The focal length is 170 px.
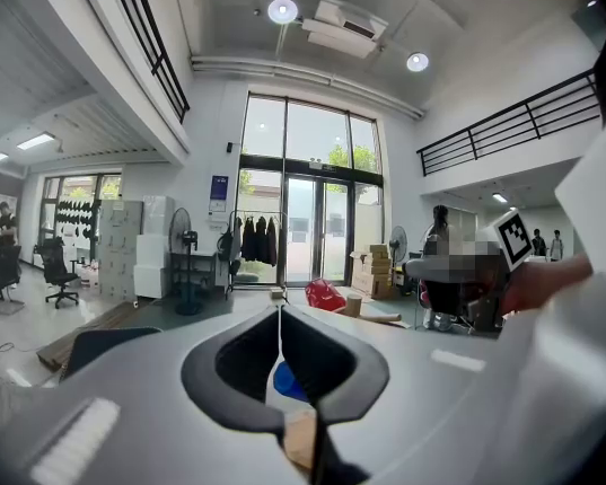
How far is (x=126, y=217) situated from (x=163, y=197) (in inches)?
27.49

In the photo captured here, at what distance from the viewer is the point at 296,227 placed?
3.489 meters

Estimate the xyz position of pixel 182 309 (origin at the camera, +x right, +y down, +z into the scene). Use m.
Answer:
(-1.586, 0.955, 1.911)

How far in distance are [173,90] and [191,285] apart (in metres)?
3.269

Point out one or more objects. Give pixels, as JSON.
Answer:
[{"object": "blue cup", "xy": [288, 379]}]

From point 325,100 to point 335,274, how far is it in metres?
4.201

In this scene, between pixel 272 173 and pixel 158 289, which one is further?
pixel 272 173

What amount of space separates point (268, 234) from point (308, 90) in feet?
11.533

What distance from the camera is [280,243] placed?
3352 mm

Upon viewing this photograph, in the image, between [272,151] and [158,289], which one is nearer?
[158,289]

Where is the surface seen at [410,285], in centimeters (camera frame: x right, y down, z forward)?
(219.3, 91.4, 326.0)

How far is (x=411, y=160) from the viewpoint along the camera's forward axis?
4.089m

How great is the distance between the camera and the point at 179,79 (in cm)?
181.9

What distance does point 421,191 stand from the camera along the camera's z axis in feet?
13.699

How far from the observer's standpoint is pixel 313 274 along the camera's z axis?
3.621 m

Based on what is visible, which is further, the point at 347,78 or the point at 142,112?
the point at 347,78

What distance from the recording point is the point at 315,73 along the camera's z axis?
8.988 ft

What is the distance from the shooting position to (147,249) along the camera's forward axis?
1987mm
